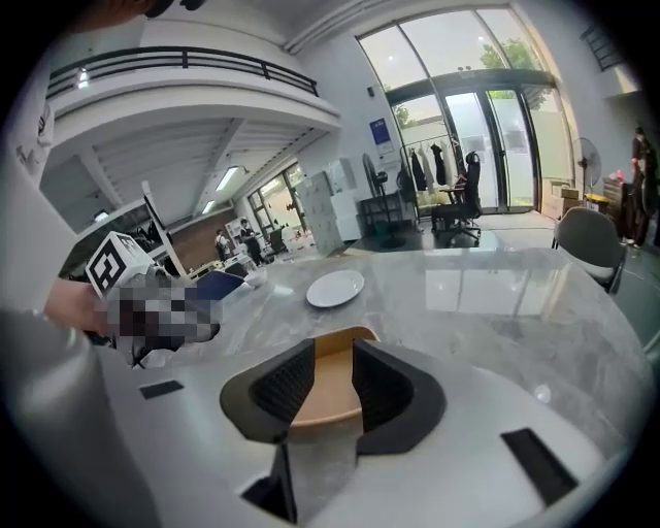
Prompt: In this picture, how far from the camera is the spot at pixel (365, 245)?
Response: 268 centimetres

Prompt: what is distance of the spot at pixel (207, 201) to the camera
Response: 404 centimetres

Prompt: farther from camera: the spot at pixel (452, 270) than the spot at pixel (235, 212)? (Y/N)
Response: N

